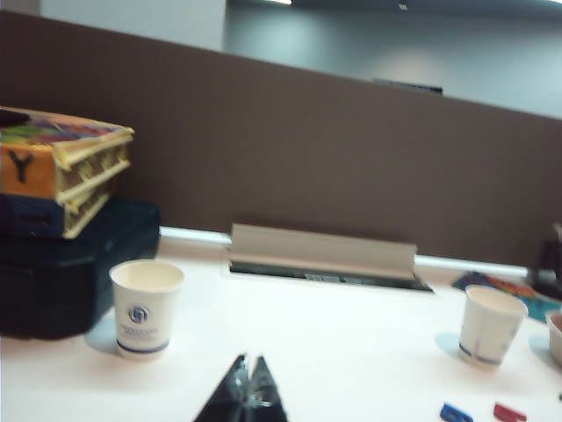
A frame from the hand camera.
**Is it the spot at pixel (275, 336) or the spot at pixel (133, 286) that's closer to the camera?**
The spot at pixel (133, 286).

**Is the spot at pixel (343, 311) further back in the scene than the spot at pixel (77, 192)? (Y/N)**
Y.

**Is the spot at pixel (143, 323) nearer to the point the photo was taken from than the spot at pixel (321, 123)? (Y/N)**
Y.

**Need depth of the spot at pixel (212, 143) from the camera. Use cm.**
71.2cm.

